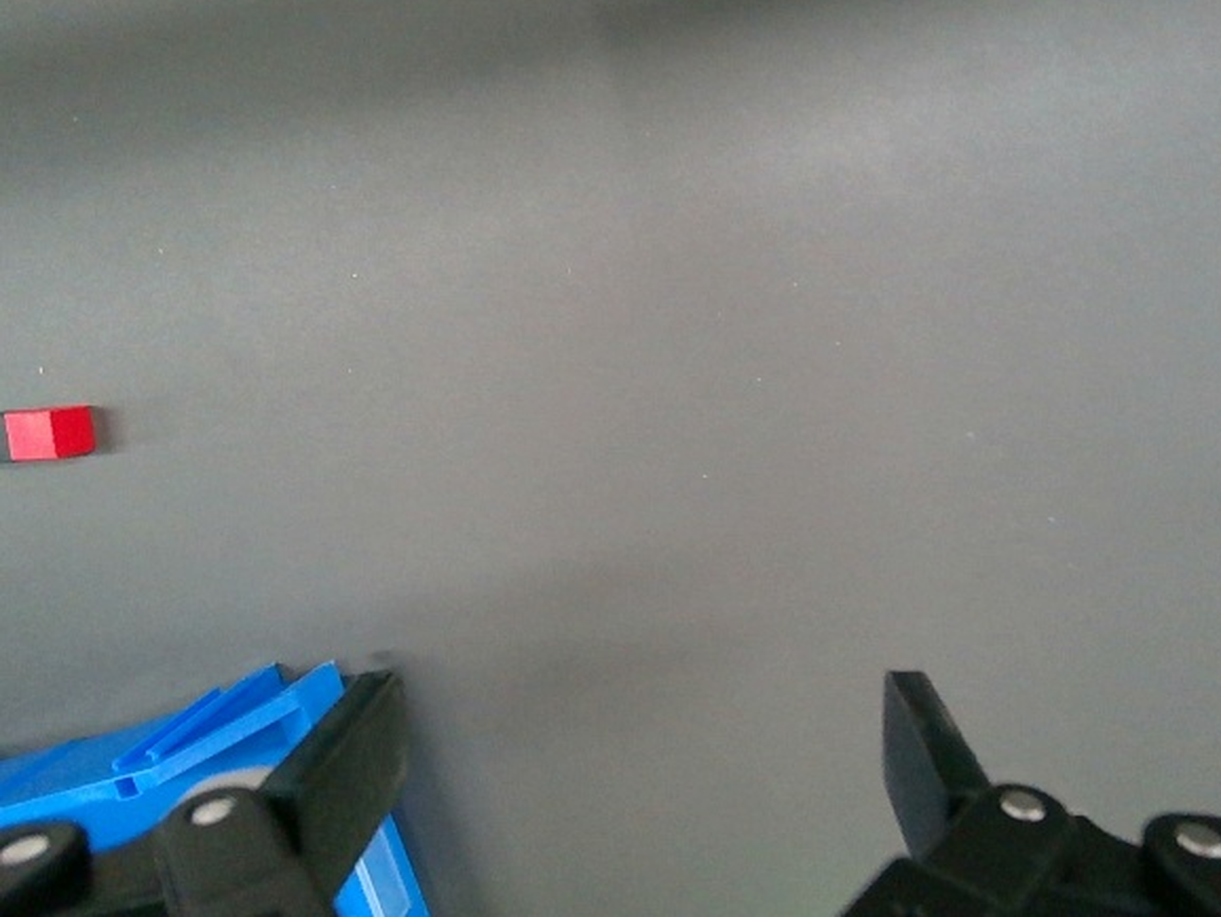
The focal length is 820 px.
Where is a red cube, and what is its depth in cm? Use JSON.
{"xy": [49, 434], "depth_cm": 59.5}
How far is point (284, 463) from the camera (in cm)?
61.8
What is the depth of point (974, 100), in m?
0.550
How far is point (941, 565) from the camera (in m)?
0.602
